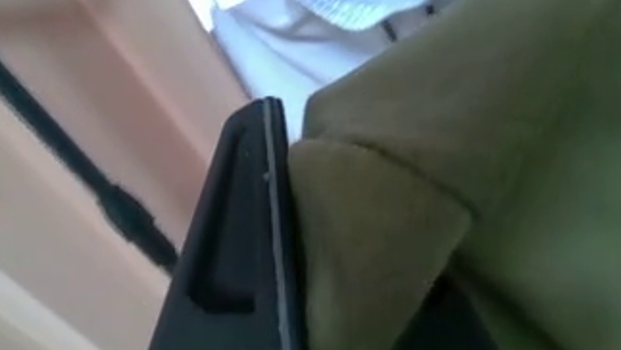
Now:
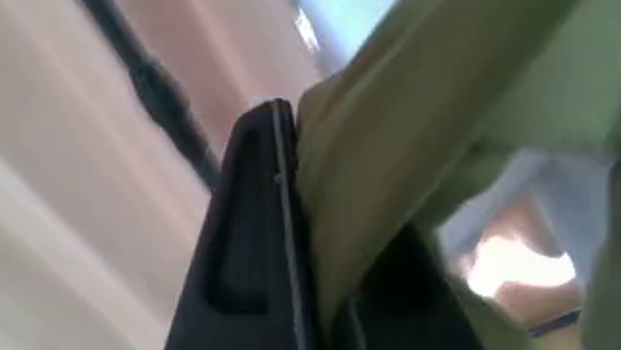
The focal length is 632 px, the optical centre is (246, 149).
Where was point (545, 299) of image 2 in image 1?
out of view
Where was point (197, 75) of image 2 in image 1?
[176, 172]
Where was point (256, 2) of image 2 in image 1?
[220, 107]
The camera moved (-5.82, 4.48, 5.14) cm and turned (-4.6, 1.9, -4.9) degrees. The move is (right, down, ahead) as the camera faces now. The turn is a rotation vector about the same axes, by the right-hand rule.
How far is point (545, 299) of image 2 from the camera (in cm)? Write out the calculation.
Match in image 1: out of view, so can't triangulate
Depth by eye ≈ 107.4 cm
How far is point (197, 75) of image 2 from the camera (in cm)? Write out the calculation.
Match in image 1: (176, 172)
Lens distortion: small
Corrected for the turn = (176, 172) rotated by (4.6, -1.9, 4.9) degrees = (155, 114)
Shift in x = 155 - 197 = -42 px
Pixels from centre = 155 - 246 = -91 px
Depth = (focal length × move right - pixels from centre × move ahead) / shift = (632 × (-5.82) - (-91) × 5.14) / (-42) = (-3678.24 - (-467.74)) / (-42) = -3210.5 / (-42) = 76.4 cm
